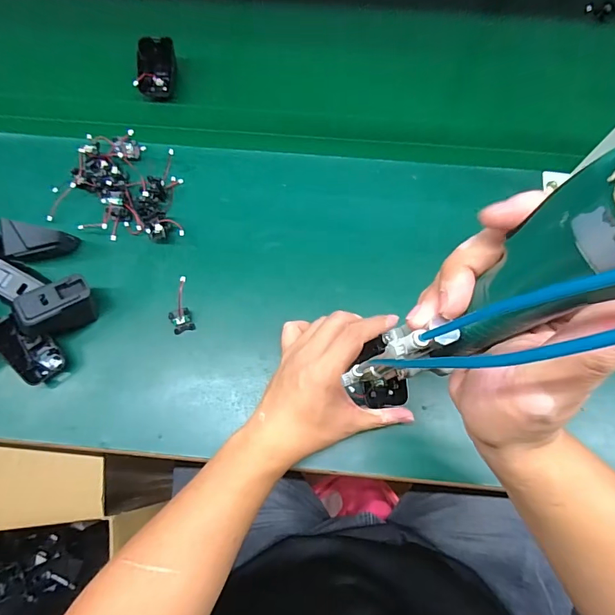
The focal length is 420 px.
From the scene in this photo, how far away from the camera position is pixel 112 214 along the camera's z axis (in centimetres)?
45.3

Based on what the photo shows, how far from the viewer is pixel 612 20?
55.2 centimetres

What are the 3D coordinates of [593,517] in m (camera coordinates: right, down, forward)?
(0.150, 0.110, 0.220)

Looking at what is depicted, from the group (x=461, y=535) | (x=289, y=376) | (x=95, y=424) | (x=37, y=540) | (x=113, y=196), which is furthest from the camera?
(x=37, y=540)

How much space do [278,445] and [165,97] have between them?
44.6cm

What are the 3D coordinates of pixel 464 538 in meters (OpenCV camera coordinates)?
(0.189, 0.279, 0.508)

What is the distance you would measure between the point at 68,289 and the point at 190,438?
0.189 m

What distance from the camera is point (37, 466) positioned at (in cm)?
63.8

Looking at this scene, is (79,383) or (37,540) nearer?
(79,383)

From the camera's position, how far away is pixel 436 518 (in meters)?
0.542

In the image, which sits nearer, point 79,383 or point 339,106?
point 79,383

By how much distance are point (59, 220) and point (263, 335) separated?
261 mm

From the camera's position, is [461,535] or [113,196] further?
[461,535]

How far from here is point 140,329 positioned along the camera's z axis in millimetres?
435

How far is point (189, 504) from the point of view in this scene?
340 millimetres

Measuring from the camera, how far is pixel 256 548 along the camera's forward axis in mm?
501

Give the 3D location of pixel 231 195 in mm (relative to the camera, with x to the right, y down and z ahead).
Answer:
(-86, -126, 475)

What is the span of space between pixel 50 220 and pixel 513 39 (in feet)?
2.283

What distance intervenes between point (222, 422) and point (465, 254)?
292mm

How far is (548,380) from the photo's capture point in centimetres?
16.7

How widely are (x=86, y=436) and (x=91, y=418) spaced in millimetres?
17

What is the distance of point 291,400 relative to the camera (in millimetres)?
357

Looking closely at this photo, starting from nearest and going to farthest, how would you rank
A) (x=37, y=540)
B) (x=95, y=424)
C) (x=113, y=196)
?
(x=95, y=424) → (x=113, y=196) → (x=37, y=540)
